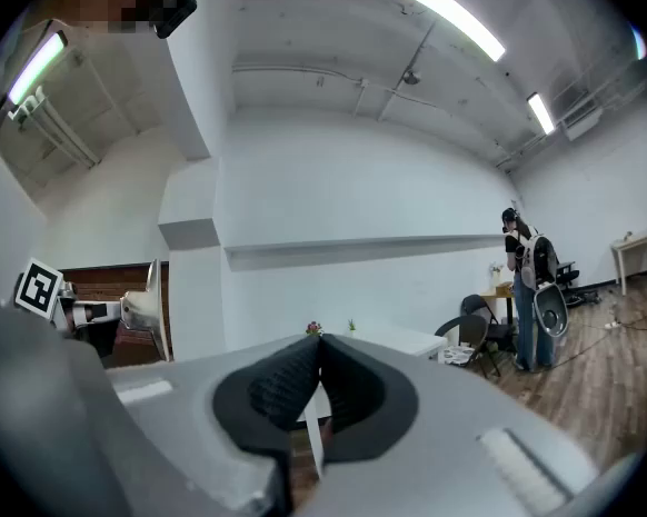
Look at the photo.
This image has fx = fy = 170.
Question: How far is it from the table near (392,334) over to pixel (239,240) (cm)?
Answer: Roughly 125.2cm

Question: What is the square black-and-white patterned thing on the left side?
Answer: It is a printed fiducial marker, similar to a QR code.

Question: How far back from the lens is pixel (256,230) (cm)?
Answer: Roughly 113.2cm

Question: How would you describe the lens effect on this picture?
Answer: Wide-angle, fisheye-like distortion

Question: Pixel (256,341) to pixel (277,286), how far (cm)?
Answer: Roughly 44.7cm

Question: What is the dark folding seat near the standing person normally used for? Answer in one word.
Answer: Sitting

